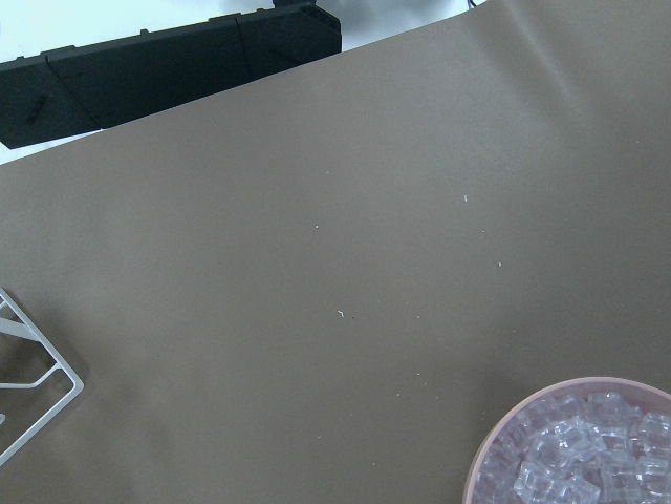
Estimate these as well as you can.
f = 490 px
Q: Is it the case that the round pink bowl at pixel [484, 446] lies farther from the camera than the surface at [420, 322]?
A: No.
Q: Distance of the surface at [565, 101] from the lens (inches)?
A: Approx. 20 in.
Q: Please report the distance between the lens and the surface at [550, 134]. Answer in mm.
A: Approx. 495 mm.
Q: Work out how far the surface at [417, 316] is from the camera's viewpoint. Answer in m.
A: Approx. 0.44 m.
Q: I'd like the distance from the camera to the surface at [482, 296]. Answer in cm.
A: Approx. 44 cm.
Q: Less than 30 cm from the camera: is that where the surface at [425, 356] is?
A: No.
